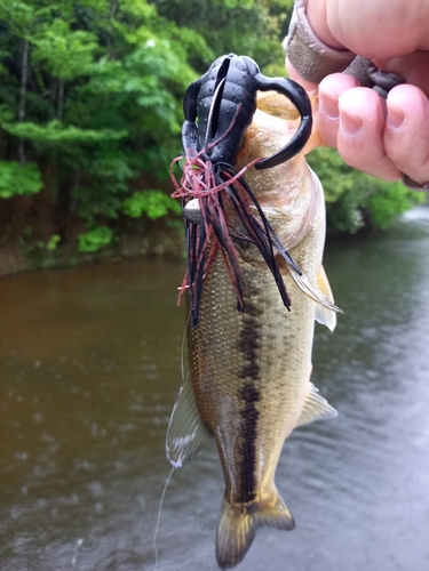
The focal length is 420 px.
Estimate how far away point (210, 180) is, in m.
0.160
